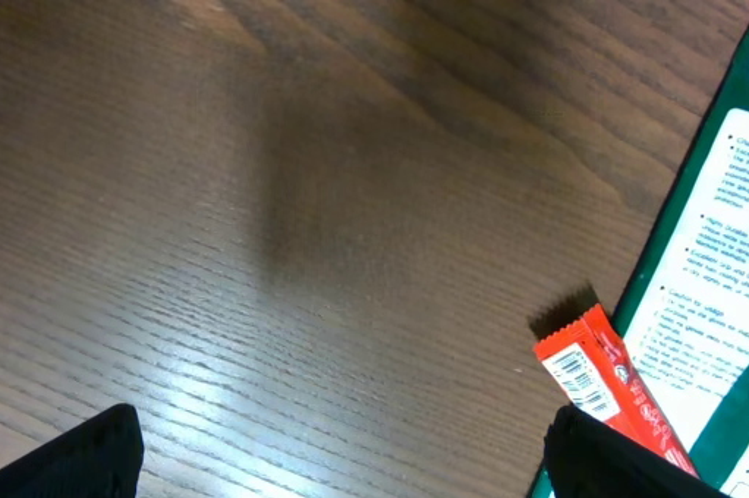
(1) Along the gripper's axis, how far is the green packet near <710, 317> ahead of the jaws?
[A] 18.2 cm [B] 66.8 cm [C] 34.9 cm [D] 9.5 cm
Solution: D
(2) Exercise: find the lateral displacement from the fingertips to the green packet near <710, 317>.
[A] 15.3 cm to the left [B] 15.3 cm to the right
Solution: B
